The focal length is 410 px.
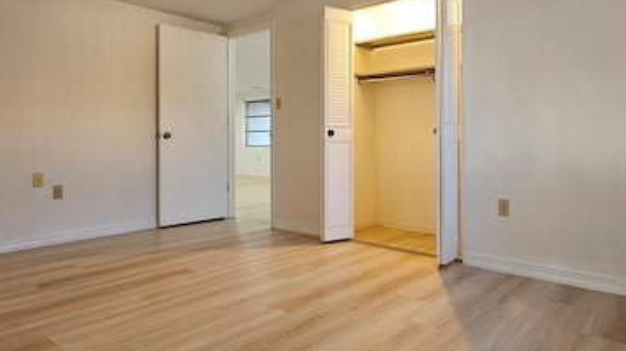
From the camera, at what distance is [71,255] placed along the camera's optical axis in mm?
3434

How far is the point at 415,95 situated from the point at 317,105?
961 millimetres

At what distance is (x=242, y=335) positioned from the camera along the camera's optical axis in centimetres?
197

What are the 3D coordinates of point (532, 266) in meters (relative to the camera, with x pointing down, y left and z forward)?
(0.60, -1.46, 2.64)

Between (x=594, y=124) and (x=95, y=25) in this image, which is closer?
(x=594, y=124)

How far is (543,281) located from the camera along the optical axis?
8.39 ft

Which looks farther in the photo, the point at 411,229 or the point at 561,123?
the point at 411,229

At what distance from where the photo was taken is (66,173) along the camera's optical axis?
12.8 ft

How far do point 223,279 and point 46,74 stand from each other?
8.35 ft

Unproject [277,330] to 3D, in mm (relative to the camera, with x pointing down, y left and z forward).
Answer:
(717, 155, 2003)

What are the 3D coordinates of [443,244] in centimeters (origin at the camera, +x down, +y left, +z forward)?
(47, -93, 285)

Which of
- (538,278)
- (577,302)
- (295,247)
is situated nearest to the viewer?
(577,302)

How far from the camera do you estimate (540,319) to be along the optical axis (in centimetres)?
202

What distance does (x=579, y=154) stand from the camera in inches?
94.6

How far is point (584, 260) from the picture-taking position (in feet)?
7.98

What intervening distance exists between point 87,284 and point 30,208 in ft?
4.75

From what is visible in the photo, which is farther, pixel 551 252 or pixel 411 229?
pixel 411 229

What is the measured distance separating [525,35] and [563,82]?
41cm

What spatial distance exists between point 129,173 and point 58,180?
2.06ft

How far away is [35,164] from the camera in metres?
3.72

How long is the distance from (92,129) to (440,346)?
364 centimetres

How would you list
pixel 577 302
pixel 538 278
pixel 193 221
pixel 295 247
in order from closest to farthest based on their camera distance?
pixel 577 302, pixel 538 278, pixel 295 247, pixel 193 221

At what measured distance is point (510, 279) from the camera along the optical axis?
2607 mm
